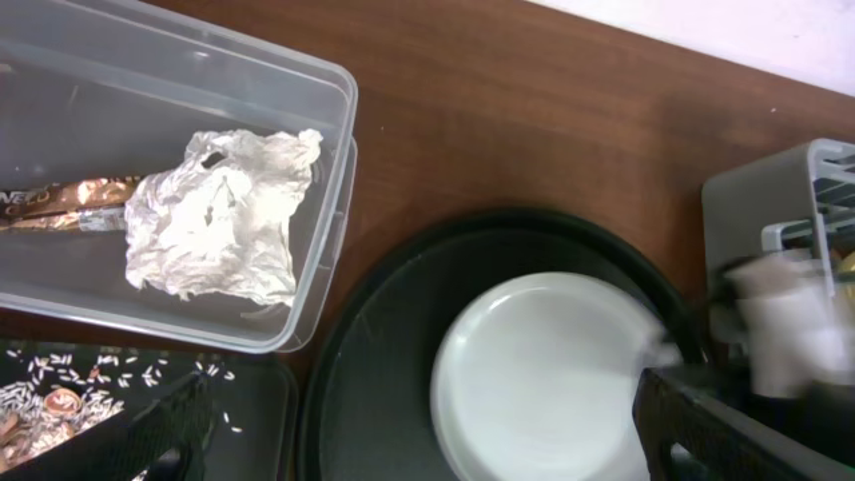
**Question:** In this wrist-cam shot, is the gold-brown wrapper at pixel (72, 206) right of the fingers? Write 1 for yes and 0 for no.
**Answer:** 0

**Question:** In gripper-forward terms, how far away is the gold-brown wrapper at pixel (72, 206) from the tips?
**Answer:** 20.4 centimeters.

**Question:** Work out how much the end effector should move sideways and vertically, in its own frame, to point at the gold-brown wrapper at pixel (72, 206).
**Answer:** 24.5 centimeters to the left and 3.6 centimeters down.

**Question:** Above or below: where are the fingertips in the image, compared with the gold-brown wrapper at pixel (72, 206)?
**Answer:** Below.

